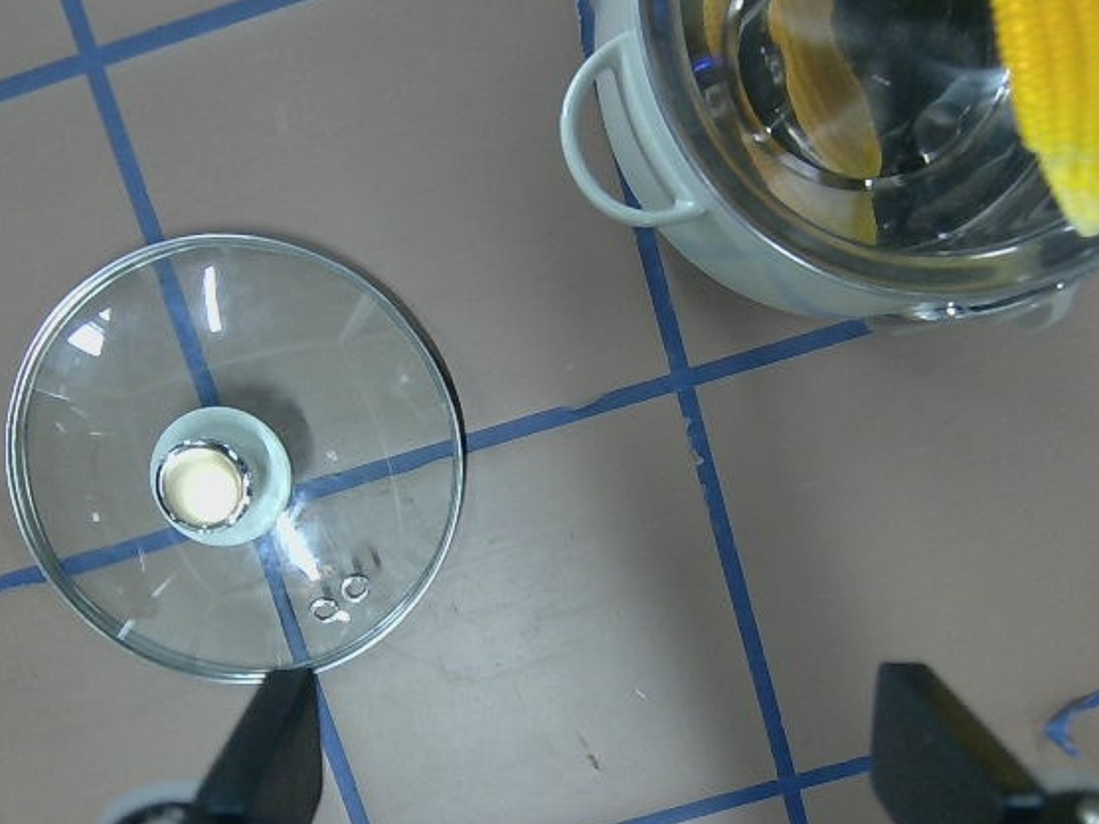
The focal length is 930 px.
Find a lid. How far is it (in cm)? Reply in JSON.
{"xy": [238, 437], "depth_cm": 44.4}
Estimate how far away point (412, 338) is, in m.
0.480
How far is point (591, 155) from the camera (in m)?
0.468
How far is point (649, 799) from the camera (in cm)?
52.4
